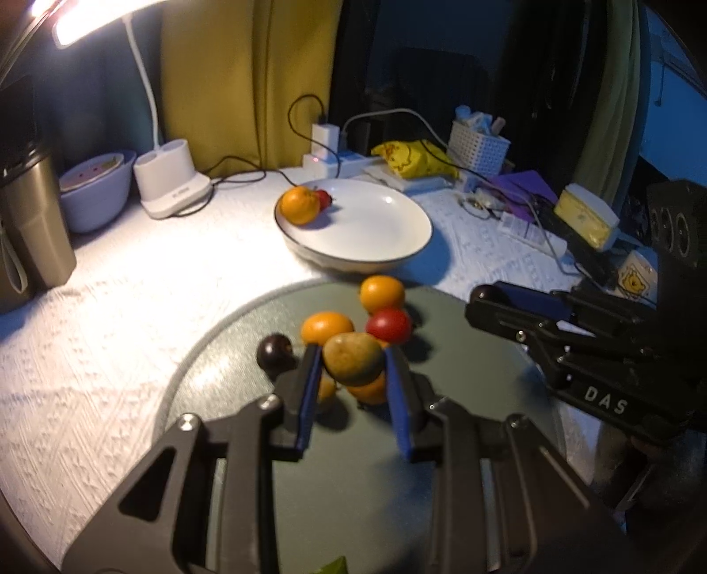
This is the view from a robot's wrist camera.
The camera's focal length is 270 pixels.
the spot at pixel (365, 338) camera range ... 4.6 inches
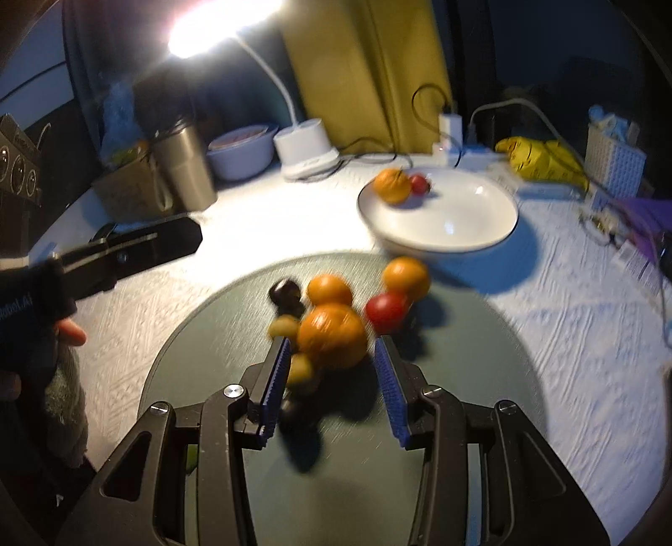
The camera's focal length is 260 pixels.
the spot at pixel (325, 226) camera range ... 11.8 inches
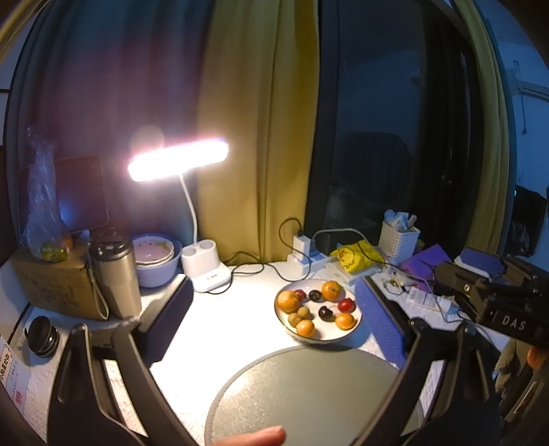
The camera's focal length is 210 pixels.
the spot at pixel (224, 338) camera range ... 12.8 inches
